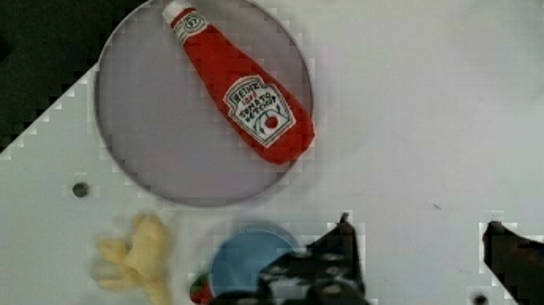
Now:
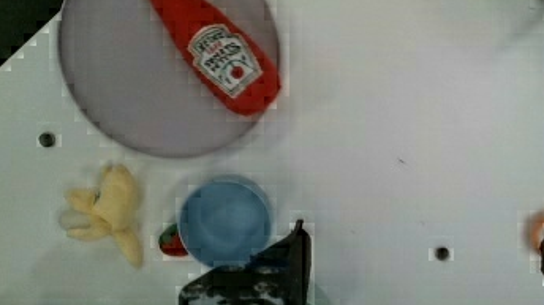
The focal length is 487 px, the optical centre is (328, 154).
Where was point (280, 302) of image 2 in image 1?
on the gripper
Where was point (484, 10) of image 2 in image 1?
out of view
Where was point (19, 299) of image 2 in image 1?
out of view
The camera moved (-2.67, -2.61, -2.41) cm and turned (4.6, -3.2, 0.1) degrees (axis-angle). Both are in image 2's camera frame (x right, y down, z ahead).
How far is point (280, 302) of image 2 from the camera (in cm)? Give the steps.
Same point in image 1: it moves with the camera, so can't triangulate
Estimated depth ≈ 10.6 cm
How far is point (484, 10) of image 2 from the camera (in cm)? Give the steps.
Same point in image 1: out of view, so can't triangulate
Estimated depth ≈ 57.1 cm
